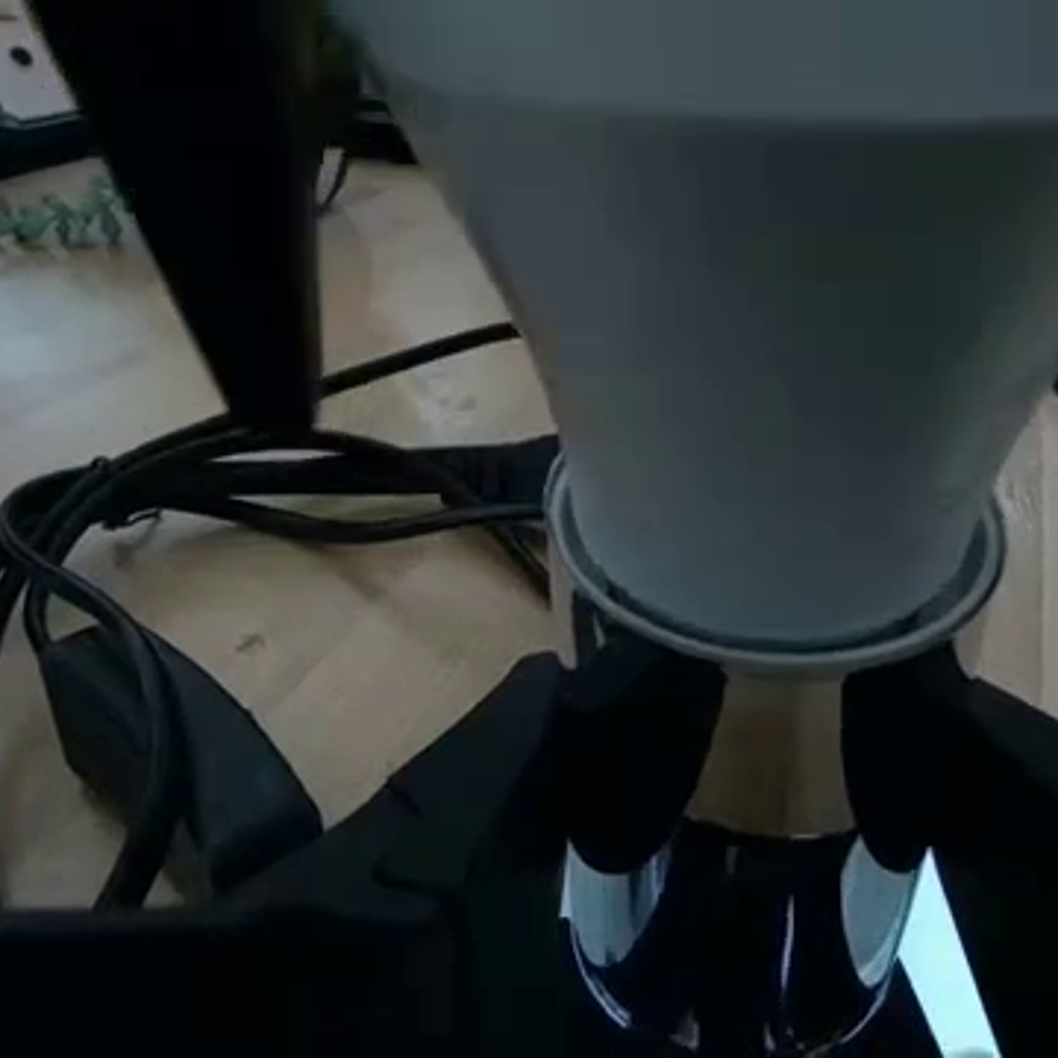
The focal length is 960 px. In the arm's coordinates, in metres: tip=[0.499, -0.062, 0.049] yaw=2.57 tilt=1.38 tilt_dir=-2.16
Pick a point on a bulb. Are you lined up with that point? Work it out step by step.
Bulb: pixel (800, 295)
Going straight down, the gripper lands at: (698, 966)
Error right in the image ≈ -0.008 m, after correcting for the viewing angle (in raw pixels, the point is right of the landing spot)
Error up in the image ≈ -0.035 m, after correcting for the viewing angle (in raw pixels, the point is above the landing spot)
Image right, in the arm's axes = (cos(yaw), sin(yaw)) = (cos(2.57), sin(2.57)) = (-0.841, 0.541)
Image up, in the arm's axes = (-sin(yaw), cos(yaw)) = (-0.541, -0.841)
Move = error right × image right + error up × image up = -0.008 × (-0.841, 0.541) + (-0.035) × (-0.541, -0.841) = (0.026, 0.025) m
Goal = tip + move = (0.499, -0.062) + (0.026, 0.025) = (0.525, -0.037) m
Distance to move = √(0.026² + 0.025²) = 0.036 m
Lined up (within 0.02 m)? 0.036 ≥ 0.02, so no
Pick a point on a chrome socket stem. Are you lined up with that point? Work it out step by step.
Chrome socket stem: pixel (724, 853)
Going straight down, the gripper lands at: (698, 966)
Error right in the image ≈ -0.004 m
Error up in the image ≈ -0.023 m, after correcting for the viewing angle (in raw pixels, the point is above the landing spot)
Image right, in the arm's axes = (cos(yaw), sin(yaw)) = (cos(2.57), sin(2.57)) = (-0.841, 0.541)
Image up, in the arm's axes = (-sin(yaw), cos(yaw)) = (-0.541, -0.841)
Move = error right × image right + error up × image up = -0.004 × (-0.841, 0.541) + (-0.023) × (-0.541, -0.841) = (0.016, 0.017) m
Goal = tip + move = (0.499, -0.062) + (0.016, 0.017) = (0.515, -0.045) m
Distance to move = √(0.016² + 0.017²) = 0.023 m
Lined up (within 0.02 m)? 0.023 ≥ 0.02, so no
